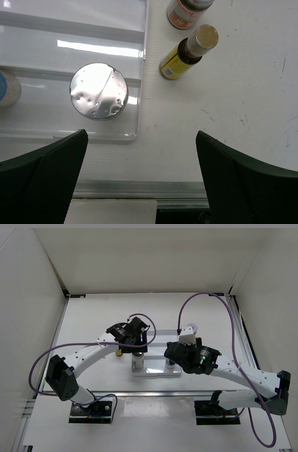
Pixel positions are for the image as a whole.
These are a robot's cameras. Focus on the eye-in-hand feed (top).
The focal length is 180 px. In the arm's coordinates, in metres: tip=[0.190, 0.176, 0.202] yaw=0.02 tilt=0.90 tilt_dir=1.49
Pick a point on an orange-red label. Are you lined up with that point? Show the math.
Orange-red label: pixel (186, 11)
Going straight down, the gripper lands at: (132, 124)
Offset right in the picture ≈ 0.084 m
Offset up in the picture ≈ 0.184 m
Picture right, in the arm's axes = (cos(yaw), sin(yaw)) = (cos(0.02), sin(0.02)) = (1.000, 0.020)
Picture up, in the arm's axes = (-sin(yaw), cos(yaw)) = (-0.020, 1.000)
Move = offset right × picture right + offset up × picture up = 0.084 × (1.000, 0.020) + 0.184 × (-0.020, 1.000) = (0.080, 0.186) m
New position = tip + move = (0.190, 0.176) + (0.080, 0.186) = (0.270, 0.362) m
Length of the move = √(0.080² + 0.186²) = 0.202 m
Lined up (within 0.02 m)? 0.202 ≥ 0.02, so no
